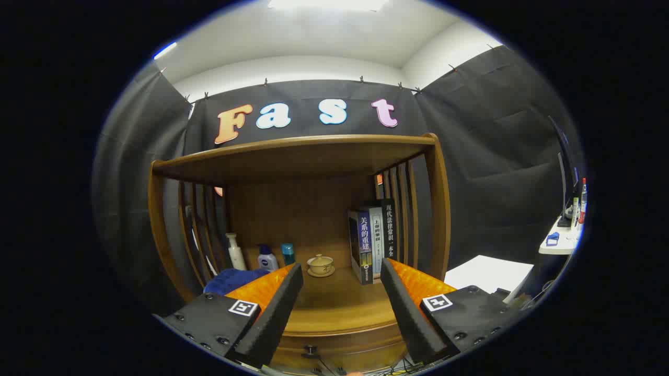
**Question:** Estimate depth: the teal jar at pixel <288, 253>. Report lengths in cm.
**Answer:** Roughly 47.0 centimeters

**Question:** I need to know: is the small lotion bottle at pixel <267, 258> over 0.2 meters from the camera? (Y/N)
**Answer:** Y

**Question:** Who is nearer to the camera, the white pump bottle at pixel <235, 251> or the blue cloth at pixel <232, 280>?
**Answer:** The blue cloth

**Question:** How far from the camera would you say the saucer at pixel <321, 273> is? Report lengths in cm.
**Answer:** Roughly 48.3 centimeters

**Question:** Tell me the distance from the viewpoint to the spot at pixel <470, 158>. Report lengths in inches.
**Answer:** Roughly 34.6 inches

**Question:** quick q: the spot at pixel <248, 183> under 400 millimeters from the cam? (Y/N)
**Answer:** N

